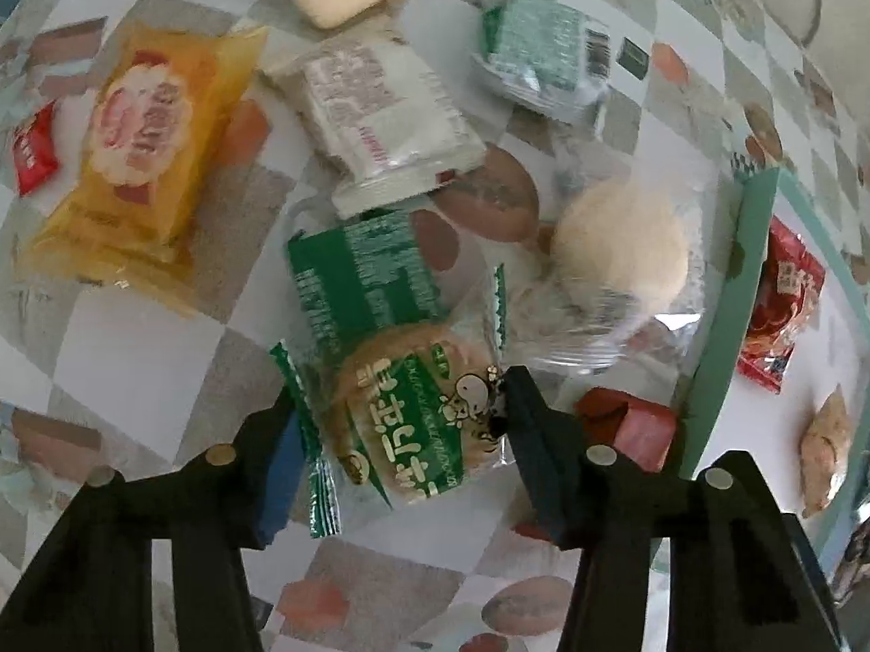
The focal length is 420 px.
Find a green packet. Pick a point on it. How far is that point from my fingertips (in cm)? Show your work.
Where the fingertips would meet: pixel (405, 377), depth ≈ 13.1 cm
Green packet: pixel (394, 385), depth ≈ 10.1 cm
Forward = object depth - fingertip depth = 10.1 - 13.1 = -3.0 cm
Right of the fingertips ≈ -0.3 cm
Down from the fingertips ≈ -0.6 cm
Total distance = sqrt(forward^2 + right^2 + down^2) = sqrt((-3.0)^2 + (-0.3)^2 + (-0.6)^2) = 3.1 cm
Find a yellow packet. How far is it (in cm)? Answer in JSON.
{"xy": [167, 99], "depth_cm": 11.0}
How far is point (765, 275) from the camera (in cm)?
16.1
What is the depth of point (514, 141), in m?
0.17
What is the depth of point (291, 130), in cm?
15.5
